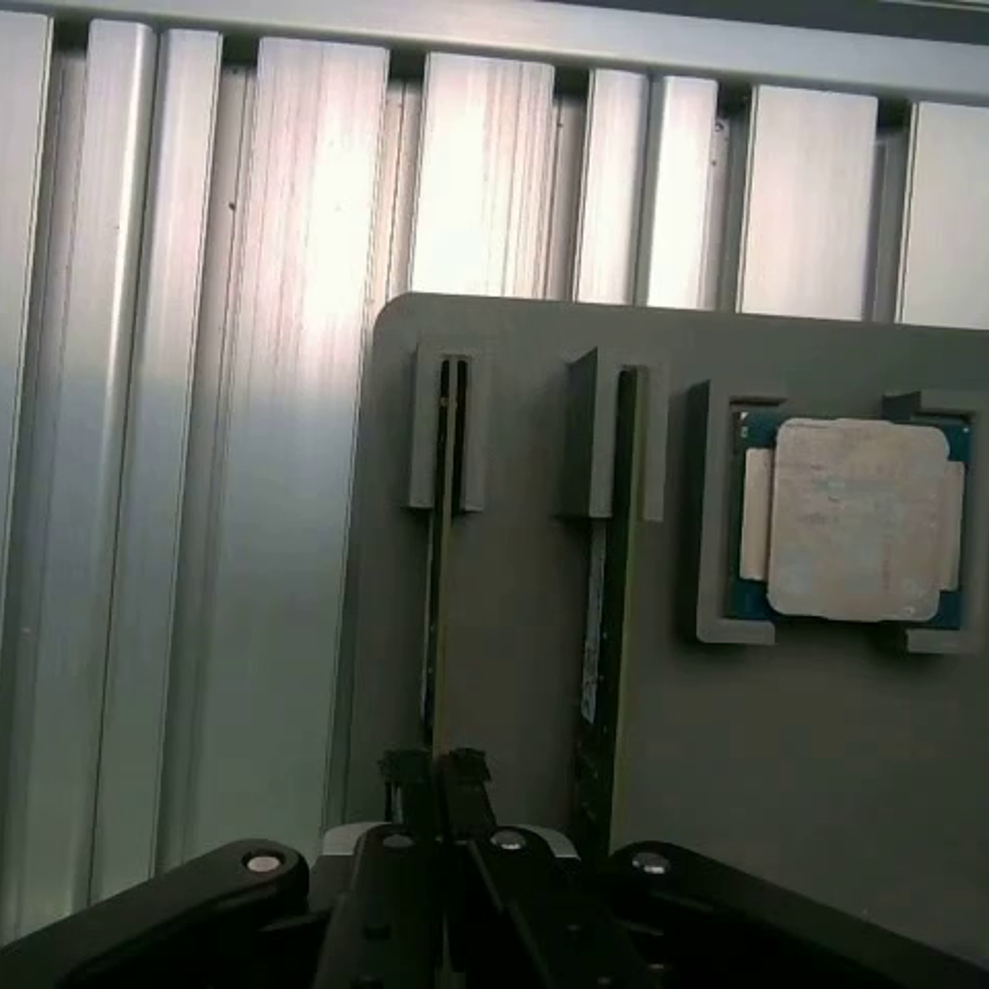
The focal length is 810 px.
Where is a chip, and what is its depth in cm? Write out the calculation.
Pixel: (847, 520)
Opposite edges: (734, 513), (960, 526)
Span in the image = √((960 - 734)² + (526 - 513)²) = 226 px
Physical span ≈ 5.0 cm
Distance from the camera = focal length × physical span / span in the image = 810 × 5.0 / 226 = 17.9 cm
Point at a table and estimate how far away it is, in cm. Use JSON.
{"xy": [137, 516], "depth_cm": 19.1}
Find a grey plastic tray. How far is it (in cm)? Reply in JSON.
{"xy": [518, 680], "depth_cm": 18.6}
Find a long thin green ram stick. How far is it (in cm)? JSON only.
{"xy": [435, 559], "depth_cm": 18.3}
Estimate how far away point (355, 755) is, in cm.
18.8
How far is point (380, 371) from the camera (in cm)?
19.1
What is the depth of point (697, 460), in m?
0.18
